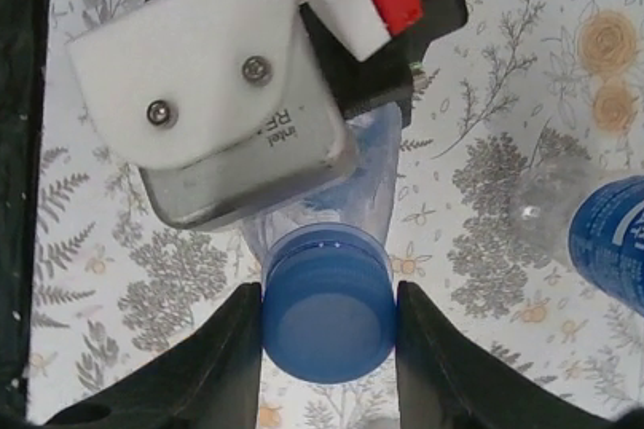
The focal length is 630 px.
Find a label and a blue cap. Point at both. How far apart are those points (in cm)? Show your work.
Label: pixel (620, 225), depth ≈ 26.7 cm
Blue cap: pixel (330, 305), depth ≈ 13.5 cm
Offset across the image ≈ 12.4 cm
Depth offset = 26.7 − 13.5 = 13.2 cm
Total distance = √(offset across the image² + depth offset²) = √(12.4² + 13.2²) = 18.1 cm
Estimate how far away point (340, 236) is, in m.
0.153
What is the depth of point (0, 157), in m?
0.371
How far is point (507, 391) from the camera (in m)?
0.083
